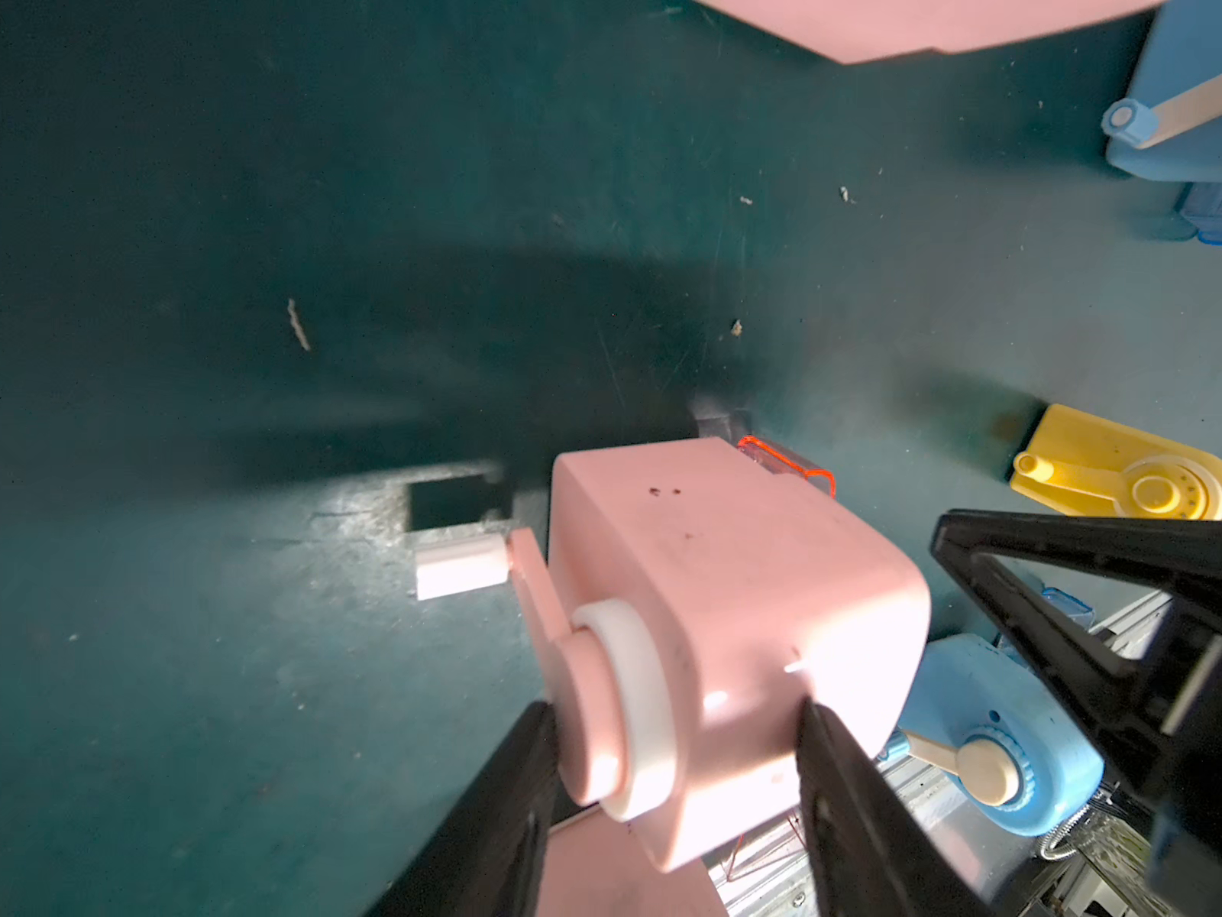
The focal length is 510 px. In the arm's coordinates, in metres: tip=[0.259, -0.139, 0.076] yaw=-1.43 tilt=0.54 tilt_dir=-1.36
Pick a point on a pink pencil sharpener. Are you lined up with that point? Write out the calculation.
Pink pencil sharpener: pixel (730, 571)
Spot straight below the gripper: (680, 739)
Error right in the picture ~ 0.013 m
Error up in the picture ~ 0.028 m
Picture right, in the arm's axes = (cos(yaw), sin(yaw)) = (cos(-1.43), sin(-1.43)) = (0.140, -0.990)
Picture up, in the arm's axes = (-sin(yaw), cos(yaw)) = (0.990, 0.140)
Move = error right * picture right + error up * picture up = 0.013 * (0.140, -0.990) + 0.028 * (0.990, 0.140) = (0.030, -0.009) m
New position = tip + move = (0.259, -0.139) + (0.030, -0.009) = (0.289, -0.148) m
Distance to move = sqrt(0.030**2 + (-0.009)**2) = 0.031 m
Lined up (within 0.02 m)? 0.031 >= 0.02, so no
